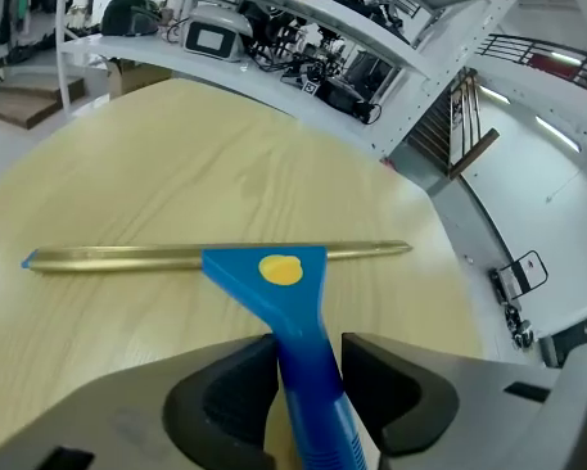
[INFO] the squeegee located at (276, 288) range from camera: 11cm.
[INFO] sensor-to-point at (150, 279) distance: 11cm.
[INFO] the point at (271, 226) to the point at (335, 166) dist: 17cm.
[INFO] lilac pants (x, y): Not visible.
